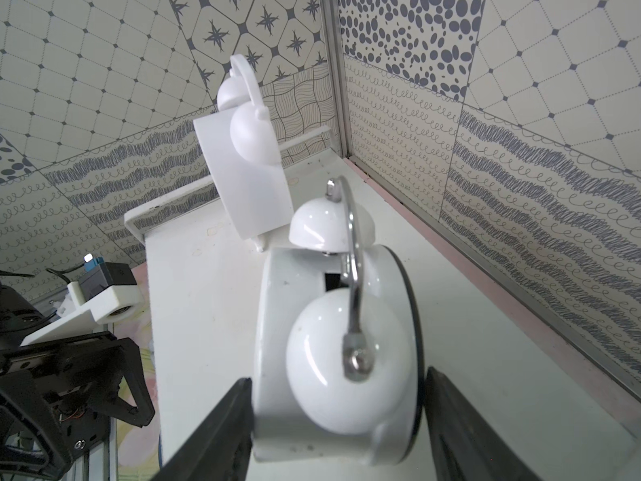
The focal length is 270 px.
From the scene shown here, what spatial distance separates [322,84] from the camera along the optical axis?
73.4 cm

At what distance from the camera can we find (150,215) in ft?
0.824

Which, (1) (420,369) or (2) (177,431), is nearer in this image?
(1) (420,369)

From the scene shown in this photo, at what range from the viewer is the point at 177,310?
200mm

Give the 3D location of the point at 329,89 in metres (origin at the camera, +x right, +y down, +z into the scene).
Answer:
(0.028, -0.394, 0.750)

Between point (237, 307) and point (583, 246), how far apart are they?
1.577 ft

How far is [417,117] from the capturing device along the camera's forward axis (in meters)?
0.552

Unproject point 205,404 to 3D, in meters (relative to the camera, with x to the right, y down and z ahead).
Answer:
(-0.064, 0.085, 0.158)

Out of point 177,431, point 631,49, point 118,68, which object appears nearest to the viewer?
point 177,431

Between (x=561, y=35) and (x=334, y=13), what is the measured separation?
49.5 centimetres

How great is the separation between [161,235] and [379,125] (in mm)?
587

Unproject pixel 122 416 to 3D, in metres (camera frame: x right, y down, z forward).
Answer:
(-0.202, 0.168, 0.297)

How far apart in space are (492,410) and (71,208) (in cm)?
80.6

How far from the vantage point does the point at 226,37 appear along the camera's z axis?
1.883 feet

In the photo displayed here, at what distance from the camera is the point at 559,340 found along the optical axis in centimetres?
43.5

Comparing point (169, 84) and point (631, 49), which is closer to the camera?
point (631, 49)

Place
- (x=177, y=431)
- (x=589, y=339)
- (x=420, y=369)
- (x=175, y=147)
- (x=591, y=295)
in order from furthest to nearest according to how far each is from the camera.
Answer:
(x=175, y=147) → (x=589, y=339) → (x=591, y=295) → (x=177, y=431) → (x=420, y=369)

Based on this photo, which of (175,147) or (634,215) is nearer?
(634,215)

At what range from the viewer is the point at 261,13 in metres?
0.579

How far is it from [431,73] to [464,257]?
0.347 meters

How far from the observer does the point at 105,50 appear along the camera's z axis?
1.652ft

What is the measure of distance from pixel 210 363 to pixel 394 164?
2.119 feet

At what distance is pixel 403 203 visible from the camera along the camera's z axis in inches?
27.74
